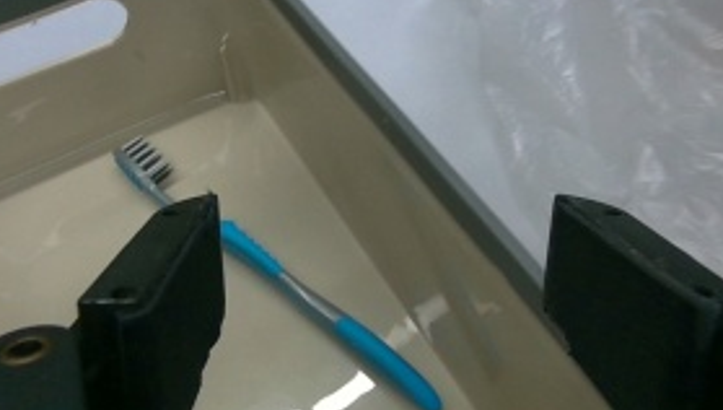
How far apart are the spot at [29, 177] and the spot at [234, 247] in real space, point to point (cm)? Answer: about 11.7 cm
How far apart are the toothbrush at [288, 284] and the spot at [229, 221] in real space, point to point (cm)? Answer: about 3.9 cm
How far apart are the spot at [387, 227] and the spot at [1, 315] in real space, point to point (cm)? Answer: about 16.9 cm
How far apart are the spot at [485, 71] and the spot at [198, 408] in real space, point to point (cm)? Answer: about 22.2 cm
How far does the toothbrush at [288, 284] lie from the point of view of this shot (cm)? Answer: about 22.8 cm
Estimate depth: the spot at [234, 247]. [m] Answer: about 0.236 m
